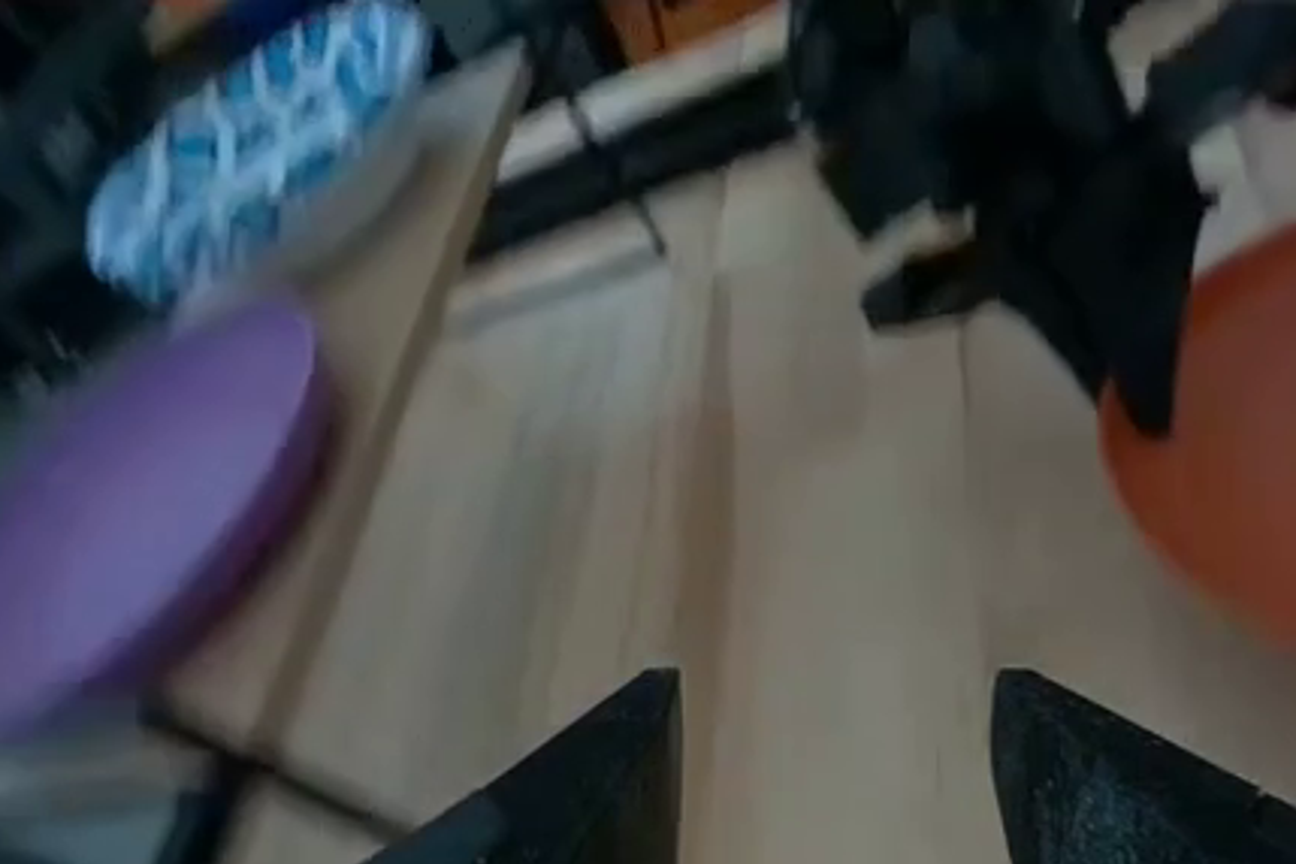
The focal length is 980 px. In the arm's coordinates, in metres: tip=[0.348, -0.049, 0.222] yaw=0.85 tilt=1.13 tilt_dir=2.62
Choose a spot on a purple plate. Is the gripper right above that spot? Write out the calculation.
Purple plate: at (110, 548)
Where the gripper would land: below the image
Error right in the image ≈ -0.321 m
Error up in the image ≈ 0.200 m
Image right, in the arm's axes = (cos(yaw), sin(yaw)) = (cos(0.85), sin(0.85)) = (0.660, 0.751)
Image up, in the arm's axes = (-sin(yaw), cos(yaw)) = (-0.751, 0.660)
Move = error right × image right + error up × image up = -0.321 × (0.660, 0.751) + 0.200 × (-0.751, 0.660) = (-0.362, -0.109) m
Target = tip + move = (0.348, -0.049) + (-0.362, -0.109) = (-0.014, -0.158) m
Distance to move = √((-0.362)² + (-0.109)²) = 0.378 m
Lined up (within 0.02 m)? 0.378 ≥ 0.02, so no
